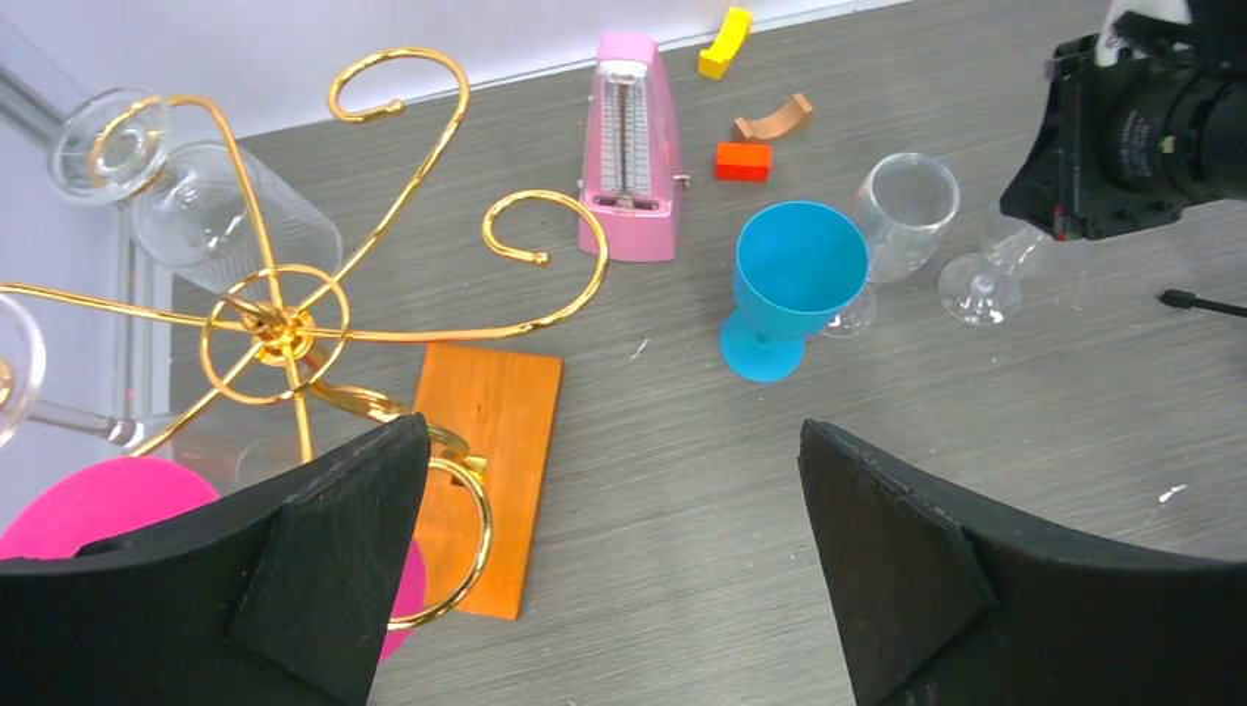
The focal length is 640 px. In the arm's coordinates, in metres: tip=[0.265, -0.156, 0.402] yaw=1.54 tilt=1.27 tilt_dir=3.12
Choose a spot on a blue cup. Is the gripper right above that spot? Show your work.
Blue cup: at (803, 253)
Where the gripper would land: (631, 563)
Error right in the picture: about 0.127 m
Error up in the picture: about 0.203 m
Picture right, in the arm's axes = (cos(yaw), sin(yaw)) = (cos(1.54), sin(1.54)) = (0.031, 1.000)
Picture up, in the arm's axes = (-sin(yaw), cos(yaw)) = (-1.000, 0.031)
Move = error right * picture right + error up * picture up = 0.127 * (0.031, 1.000) + 0.203 * (-1.000, 0.031) = (-0.199, 0.133) m
Goal = tip + move = (0.265, -0.156) + (-0.199, 0.133) = (0.066, -0.023) m
Distance to move = sqrt((-0.199)^2 + 0.133^2) = 0.239 m
Lined up (within 0.02 m)? 0.239 >= 0.02, so no
